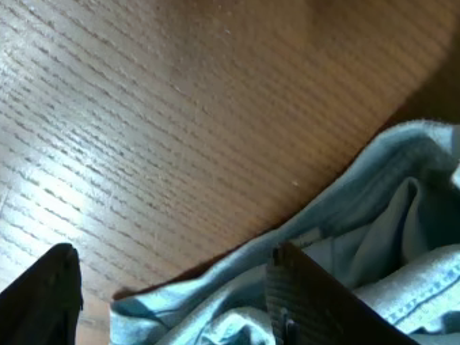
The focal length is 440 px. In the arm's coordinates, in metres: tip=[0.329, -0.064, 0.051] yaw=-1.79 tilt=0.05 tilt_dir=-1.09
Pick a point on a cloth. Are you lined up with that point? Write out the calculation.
Cloth: pixel (428, 228)
Where the gripper would land: (164, 134)
Error right in the image ~ 0.089 m
Error up in the image ~ -0.026 m
Image right, in the arm's axes = (cos(yaw), sin(yaw)) = (cos(-1.79), sin(-1.79)) = (-0.217, -0.976)
Image up, in the arm's axes = (-sin(yaw), cos(yaw)) = (0.976, -0.217)
Move = error right * image right + error up * image up = 0.089 * (-0.217, -0.976) + (-0.026) * (0.976, -0.217) = (-0.045, -0.081) m
New position = tip + move = (0.329, -0.064) + (-0.045, -0.081) = (0.284, -0.145) m
Distance to move = sqrt((-0.045)**2 + (-0.081)**2) = 0.093 m
Lined up (within 0.02 m)? 0.093 >= 0.02, so no
